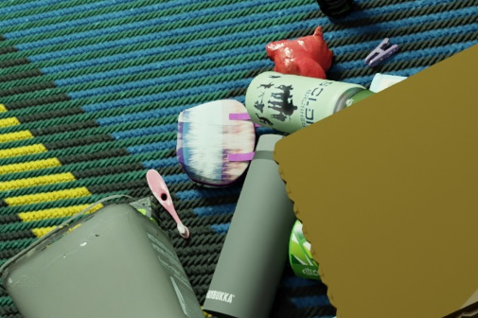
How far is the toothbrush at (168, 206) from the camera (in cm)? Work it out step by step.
Opposite edges: (148, 169), (186, 239)
Real span across the view ≈ 11.1 cm
Span in pixels = √((186 − 148)² + (239 − 169)²) = 80 px
Focal length ≈ 870 px
Distance from the camera = focal length × real span ÷ span in pixels = 870 × 11.1 ÷ 80 = 120.7 cm
